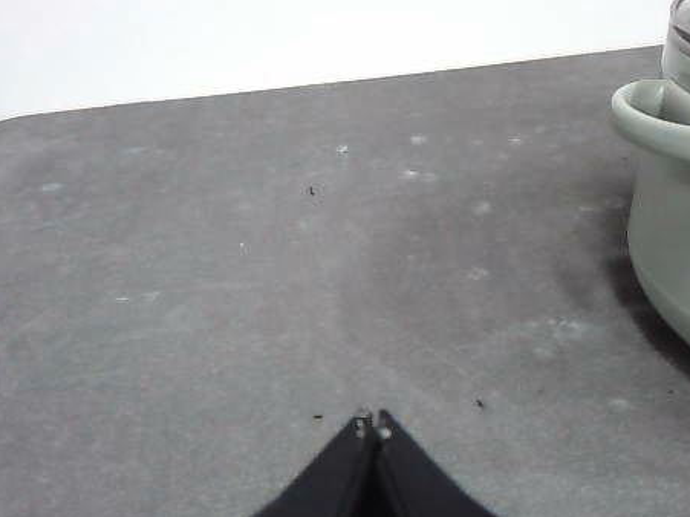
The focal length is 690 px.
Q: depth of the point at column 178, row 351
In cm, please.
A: 35.8 cm.
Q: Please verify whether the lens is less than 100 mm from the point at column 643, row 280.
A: No.
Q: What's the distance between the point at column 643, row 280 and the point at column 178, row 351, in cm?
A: 23.2 cm.
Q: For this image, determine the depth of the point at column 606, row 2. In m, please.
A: 0.746 m.
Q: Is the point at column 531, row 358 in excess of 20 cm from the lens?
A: Yes.
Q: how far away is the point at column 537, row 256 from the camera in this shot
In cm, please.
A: 40.3 cm.
